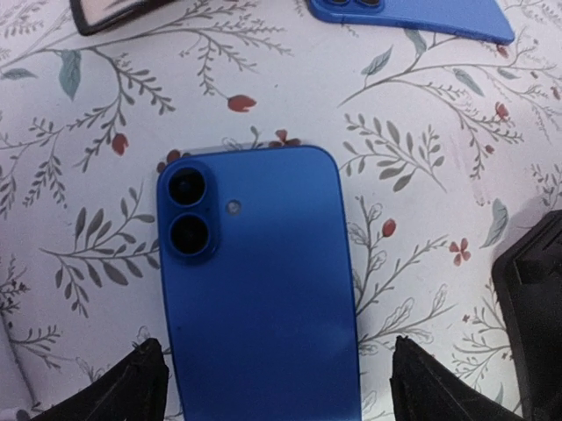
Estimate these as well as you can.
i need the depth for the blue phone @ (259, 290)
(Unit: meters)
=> Approximately 0.107 metres
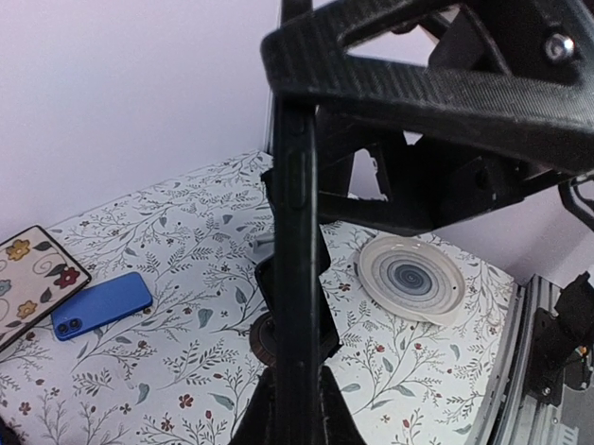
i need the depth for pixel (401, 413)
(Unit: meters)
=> Approximately 0.312 metres
